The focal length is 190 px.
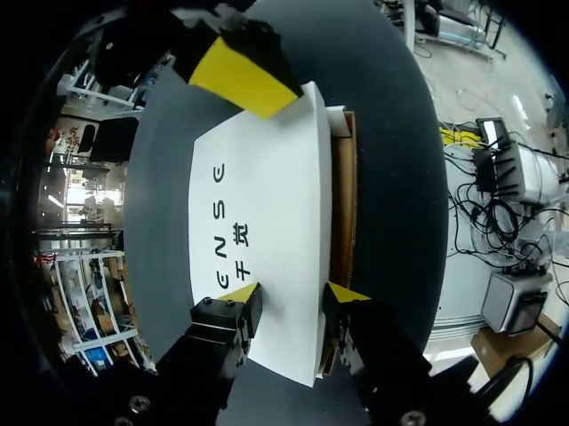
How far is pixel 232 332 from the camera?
0.064 m

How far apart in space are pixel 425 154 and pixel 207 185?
0.602ft

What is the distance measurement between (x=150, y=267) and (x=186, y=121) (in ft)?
0.977

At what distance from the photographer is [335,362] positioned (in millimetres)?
141

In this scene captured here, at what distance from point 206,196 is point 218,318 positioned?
108 millimetres

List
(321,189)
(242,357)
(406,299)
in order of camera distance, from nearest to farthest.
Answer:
(242,357), (321,189), (406,299)

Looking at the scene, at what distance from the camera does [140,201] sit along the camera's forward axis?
32.7cm

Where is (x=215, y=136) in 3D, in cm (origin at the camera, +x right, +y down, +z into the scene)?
(-6.7, -7.3, 14.3)

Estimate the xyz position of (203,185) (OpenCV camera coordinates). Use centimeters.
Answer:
(-8.0, -3.0, 15.1)

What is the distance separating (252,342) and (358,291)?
0.096m

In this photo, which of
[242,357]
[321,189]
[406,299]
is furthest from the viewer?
[406,299]

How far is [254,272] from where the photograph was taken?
119 millimetres

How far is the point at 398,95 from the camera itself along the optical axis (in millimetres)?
122

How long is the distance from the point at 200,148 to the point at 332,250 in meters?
0.150

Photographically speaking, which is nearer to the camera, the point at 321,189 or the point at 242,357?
the point at 242,357

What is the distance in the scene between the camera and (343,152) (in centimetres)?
12.7

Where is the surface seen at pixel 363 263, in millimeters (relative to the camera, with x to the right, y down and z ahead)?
(56, 35, 137)

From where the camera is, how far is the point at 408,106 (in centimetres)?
11.9

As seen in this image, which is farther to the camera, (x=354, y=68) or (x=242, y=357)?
(x=354, y=68)

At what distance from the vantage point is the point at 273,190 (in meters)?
0.109

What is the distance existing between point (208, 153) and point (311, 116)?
0.331ft

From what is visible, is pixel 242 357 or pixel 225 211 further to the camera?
pixel 225 211

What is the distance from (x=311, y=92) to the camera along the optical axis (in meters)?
0.092
